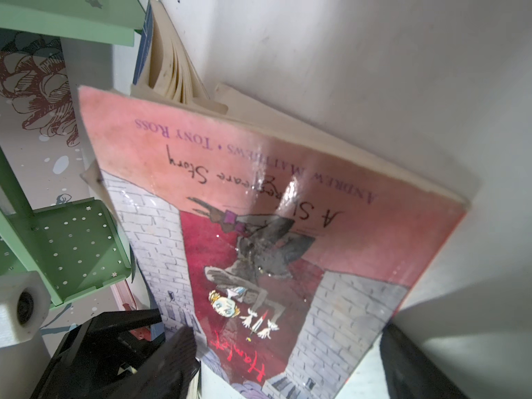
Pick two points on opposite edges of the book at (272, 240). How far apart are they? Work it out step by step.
True size ≈ 13.3 cm
Edge pixels: (80, 105), (387, 321)
Size in pixels = √((387 - 80)² + (321 - 105)²) = 375 px
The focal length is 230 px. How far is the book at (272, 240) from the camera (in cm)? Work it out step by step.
Distance from the camera = focal length · true size / size in pixels = 230 · 13.3 / 375 = 8.2 cm
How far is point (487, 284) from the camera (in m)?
0.07
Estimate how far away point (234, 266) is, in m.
0.11
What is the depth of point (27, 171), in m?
0.58
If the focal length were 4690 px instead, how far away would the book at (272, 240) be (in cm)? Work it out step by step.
Distance from the camera = focal length · true size / size in pixels = 4690 · 13.3 / 375 = 166.3 cm
